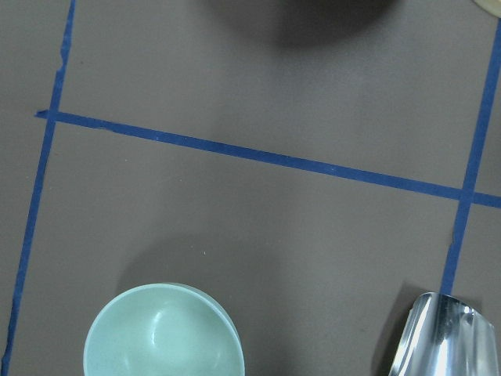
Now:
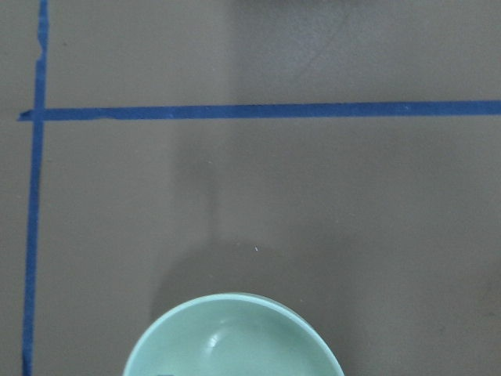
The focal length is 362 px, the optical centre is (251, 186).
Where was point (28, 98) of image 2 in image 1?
[46, 100]
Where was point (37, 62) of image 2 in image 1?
[57, 72]
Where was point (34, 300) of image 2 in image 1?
[28, 260]
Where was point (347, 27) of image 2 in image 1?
[302, 99]
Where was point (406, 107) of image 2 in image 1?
[334, 169]
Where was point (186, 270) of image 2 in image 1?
[149, 259]
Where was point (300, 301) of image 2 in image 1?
[230, 297]
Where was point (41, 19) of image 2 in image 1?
[65, 37]
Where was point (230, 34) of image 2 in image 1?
[213, 84]
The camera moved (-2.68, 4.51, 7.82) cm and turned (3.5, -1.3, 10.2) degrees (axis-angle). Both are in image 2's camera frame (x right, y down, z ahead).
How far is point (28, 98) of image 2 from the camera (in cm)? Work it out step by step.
Match in image 1: (46, 100)
Lens distortion: small
Corrected for the turn = (46, 100) rotated by (-3.5, 1.3, -10.2) degrees = (49, 160)
Shift in y = 160 - 98 = 62 px
Pixels from centre = 160 - 186 = -26 px
Depth = (focal length × move down - pixels from centre × move ahead) / shift = (362 × 4.51 - (-26) × 7.82) / 62 = (1632.62 - (-203.32)) / 62 = 1835.94 / 62 = 29.6 cm
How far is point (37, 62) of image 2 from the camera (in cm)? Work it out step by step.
Match in image 1: (57, 72)
Lens distortion: small
Corrected for the turn = (57, 72) rotated by (-3.5, 1.3, -10.2) degrees = (55, 131)
Shift in y = 131 - 62 = 69 px
Pixels from centre = 131 - 186 = -55 px
Depth = (focal length × move down - pixels from centre × move ahead) / shift = (362 × 4.51 - (-55) × 7.82) / 69 = (1632.62 - (-430.1)) / 69 = 2062.72 / 69 = 29.9 cm
